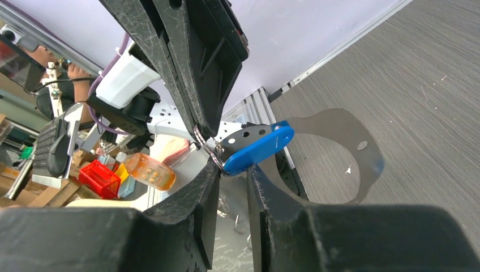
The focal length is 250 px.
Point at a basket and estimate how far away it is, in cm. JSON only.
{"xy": [97, 177], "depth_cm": 290.8}
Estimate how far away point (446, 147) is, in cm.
40.2
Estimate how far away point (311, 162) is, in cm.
55.4
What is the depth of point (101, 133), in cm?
68.8
